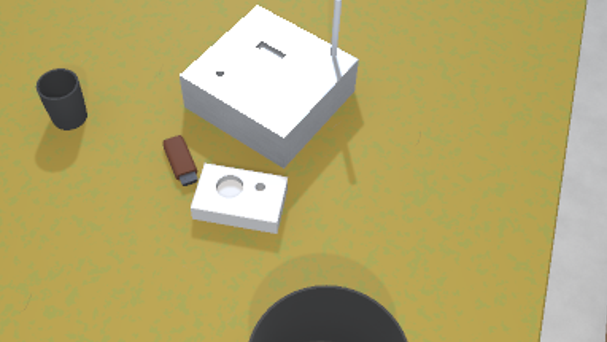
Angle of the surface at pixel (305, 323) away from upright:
4°
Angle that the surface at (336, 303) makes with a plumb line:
1°
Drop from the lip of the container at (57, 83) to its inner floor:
4.1 cm
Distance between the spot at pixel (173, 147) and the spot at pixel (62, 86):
11.7 cm
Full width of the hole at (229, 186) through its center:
2.3 cm
